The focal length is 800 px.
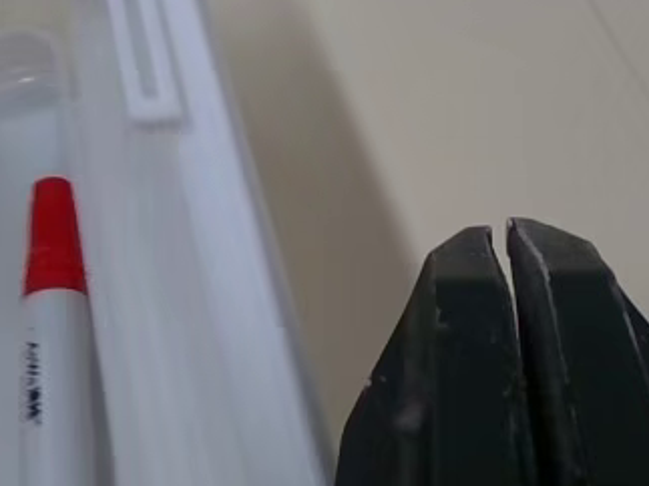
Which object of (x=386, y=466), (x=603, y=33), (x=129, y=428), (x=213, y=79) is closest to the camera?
(x=386, y=466)

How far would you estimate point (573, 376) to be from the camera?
65 mm

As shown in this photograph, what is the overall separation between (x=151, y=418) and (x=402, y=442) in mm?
108

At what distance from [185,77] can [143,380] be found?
0.07m

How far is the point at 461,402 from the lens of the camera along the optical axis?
0.07 metres

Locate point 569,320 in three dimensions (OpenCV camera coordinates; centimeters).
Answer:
(2.2, 0.7, 7.0)

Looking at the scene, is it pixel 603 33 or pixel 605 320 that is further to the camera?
pixel 603 33

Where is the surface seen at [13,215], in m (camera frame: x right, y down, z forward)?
(-0.080, -0.008, 0.217)

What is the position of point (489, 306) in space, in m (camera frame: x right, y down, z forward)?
(0.015, 0.006, 0.074)

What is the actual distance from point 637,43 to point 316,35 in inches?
3.82

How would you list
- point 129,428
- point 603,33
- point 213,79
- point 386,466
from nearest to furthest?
point 386,466, point 213,79, point 129,428, point 603,33

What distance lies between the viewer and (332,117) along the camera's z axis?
22.1 cm

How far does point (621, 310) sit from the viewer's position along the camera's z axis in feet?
0.23

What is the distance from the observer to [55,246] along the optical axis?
19.4 centimetres

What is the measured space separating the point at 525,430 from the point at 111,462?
0.443ft

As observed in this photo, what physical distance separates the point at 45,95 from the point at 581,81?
0.503 feet

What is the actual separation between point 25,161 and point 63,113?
0.02 m

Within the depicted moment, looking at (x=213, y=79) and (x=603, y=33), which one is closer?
(x=213, y=79)

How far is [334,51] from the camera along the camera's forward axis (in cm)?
23.2

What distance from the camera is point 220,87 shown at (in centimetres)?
12.1

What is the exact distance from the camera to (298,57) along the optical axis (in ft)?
0.76

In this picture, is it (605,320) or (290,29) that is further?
(290,29)

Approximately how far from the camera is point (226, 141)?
118 mm
